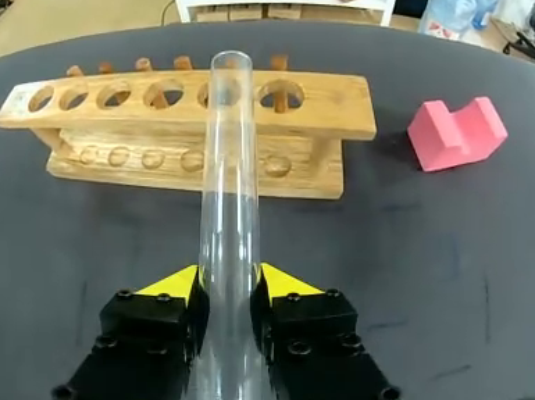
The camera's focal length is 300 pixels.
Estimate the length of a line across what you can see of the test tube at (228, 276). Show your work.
Physical size: about 1.9 cm
Edge pixels: (200, 276), (256, 276)
Size in pixels = 256 - 200 = 56 px
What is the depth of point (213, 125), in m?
0.121
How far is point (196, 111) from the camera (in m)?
0.134
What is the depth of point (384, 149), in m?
0.213
